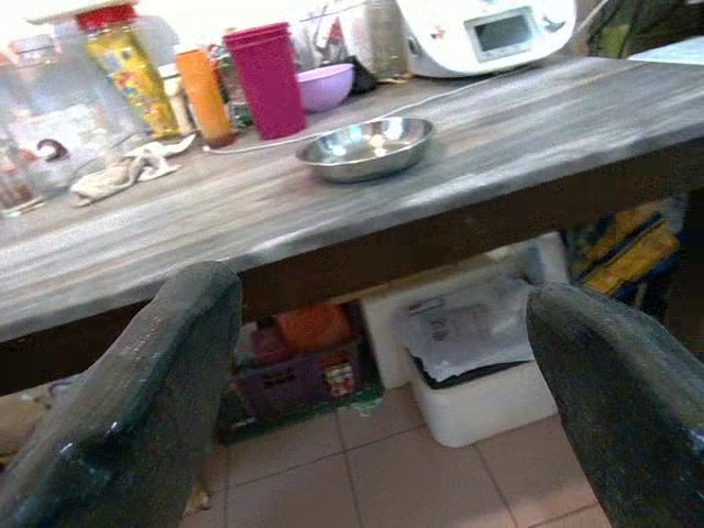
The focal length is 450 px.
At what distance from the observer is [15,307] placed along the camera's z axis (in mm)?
394

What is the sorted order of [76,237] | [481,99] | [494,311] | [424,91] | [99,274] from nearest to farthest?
[99,274] → [76,237] → [481,99] → [424,91] → [494,311]

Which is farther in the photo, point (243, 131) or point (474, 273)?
point (474, 273)

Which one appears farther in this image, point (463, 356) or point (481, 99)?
point (463, 356)

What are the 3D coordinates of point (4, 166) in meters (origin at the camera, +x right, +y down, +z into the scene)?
(-0.532, -0.144, 0.674)

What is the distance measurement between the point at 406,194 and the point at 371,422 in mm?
800

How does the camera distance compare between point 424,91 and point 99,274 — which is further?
point 424,91

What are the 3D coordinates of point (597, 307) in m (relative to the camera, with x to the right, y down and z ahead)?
(0.043, 0.008, 0.079)

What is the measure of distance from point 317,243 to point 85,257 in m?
0.252

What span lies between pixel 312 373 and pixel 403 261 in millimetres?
699

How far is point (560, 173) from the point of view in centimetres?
41.7

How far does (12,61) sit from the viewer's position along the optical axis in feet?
2.689

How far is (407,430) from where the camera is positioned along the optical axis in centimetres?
103.6

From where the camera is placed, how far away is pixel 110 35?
0.803 meters

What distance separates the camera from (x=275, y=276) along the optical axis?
41.0 centimetres

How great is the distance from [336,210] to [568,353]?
1.150 ft

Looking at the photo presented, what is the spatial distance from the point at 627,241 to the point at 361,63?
644 mm

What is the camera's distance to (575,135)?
455 millimetres

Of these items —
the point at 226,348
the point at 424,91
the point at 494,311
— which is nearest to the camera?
the point at 226,348

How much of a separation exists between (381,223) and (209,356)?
328 mm

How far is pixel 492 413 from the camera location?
36.73 inches

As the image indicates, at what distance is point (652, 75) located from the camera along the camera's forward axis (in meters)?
0.580

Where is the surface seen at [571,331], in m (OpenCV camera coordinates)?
(0.040, 0.013, 0.082)
